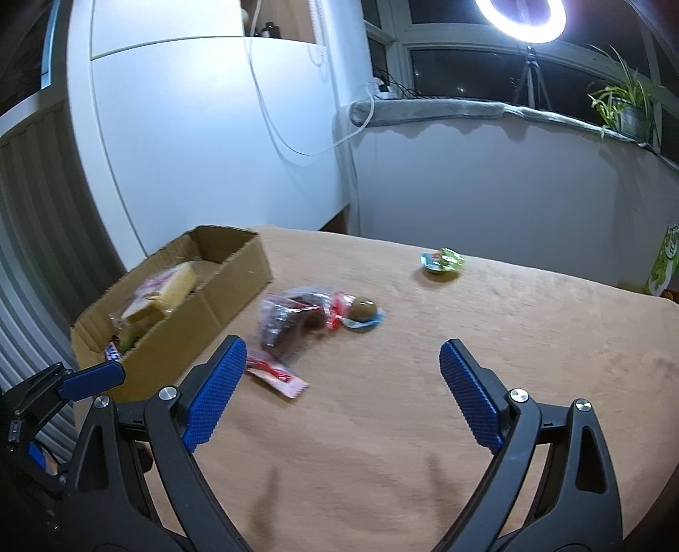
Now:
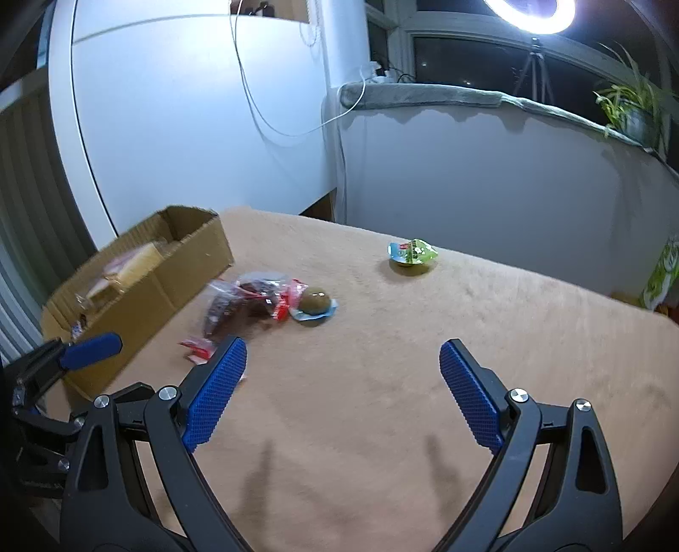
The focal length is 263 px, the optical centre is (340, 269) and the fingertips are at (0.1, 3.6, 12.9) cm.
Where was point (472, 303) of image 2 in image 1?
[500, 301]
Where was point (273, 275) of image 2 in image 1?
[320, 289]
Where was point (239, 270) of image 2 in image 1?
[280, 286]
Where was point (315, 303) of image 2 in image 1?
[365, 311]
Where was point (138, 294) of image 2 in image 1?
[187, 312]
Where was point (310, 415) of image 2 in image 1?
[376, 411]
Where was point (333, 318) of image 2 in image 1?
[382, 324]
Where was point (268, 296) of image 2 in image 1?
[321, 308]
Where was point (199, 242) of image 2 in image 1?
[243, 260]
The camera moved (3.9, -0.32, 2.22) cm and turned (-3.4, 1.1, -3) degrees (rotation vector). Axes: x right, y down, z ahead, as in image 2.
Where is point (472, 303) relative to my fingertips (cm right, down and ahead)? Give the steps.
In image 1: (500, 301)
Lens distortion: too large to triangulate
Depth ≈ 22.3 cm
Right of the camera ≈ 12.4 cm
Down from the camera ≈ 3.2 cm
From the fingertips = (right, down, depth) - fingertips = (12.4, 3.2, 22.3) - (0.1, 3.6, 12.9) = (12.3, -0.4, 9.4) cm
Between the fingers? no
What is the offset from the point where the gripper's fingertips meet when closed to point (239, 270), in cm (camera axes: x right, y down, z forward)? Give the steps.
In image 1: (280, 286)
Lens distortion: too large to triangulate
Depth ≈ 29.4 cm
Right of the camera ≈ -11.9 cm
Down from the camera ≈ 0.1 cm
From the fingertips = (right, down, depth) - fingertips = (-11.9, 0.1, 29.4) - (0.1, 3.6, 12.9) = (-12.0, -3.5, 16.5) cm
Between the fingers? no
